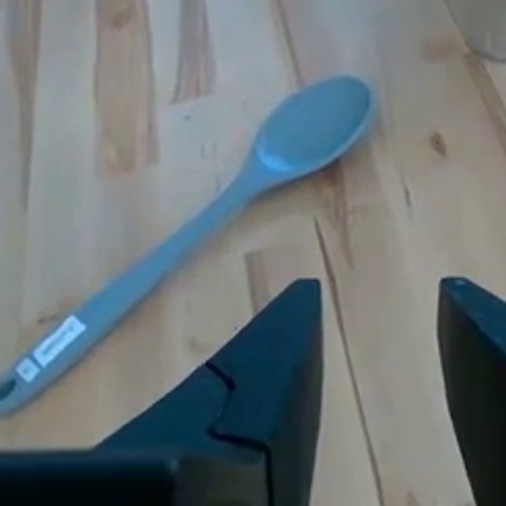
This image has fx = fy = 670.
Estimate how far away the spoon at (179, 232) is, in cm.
38.9
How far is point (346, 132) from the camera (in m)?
0.405
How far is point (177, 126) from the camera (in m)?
0.443
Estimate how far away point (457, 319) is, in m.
0.094
